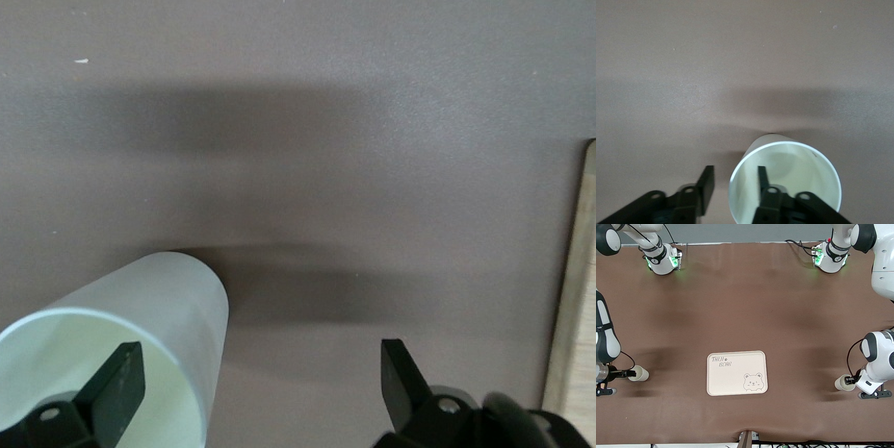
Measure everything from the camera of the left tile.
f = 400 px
For alignment with the wooden board seen at (588,292), what lateral step should the arm take? Reply in plain English. Answer: 0.141 m to the right.
Looking down the gripper's axis, how far ahead of the tips is the wooden board seen at (588,292)? Reply in plain English. Answer: Roughly 0.010 m.
Using the camera on my hand, how far up or down is the wooden board seen at (588,292) from where I point? Reply in plain English. Answer: Estimate: 0.019 m up.
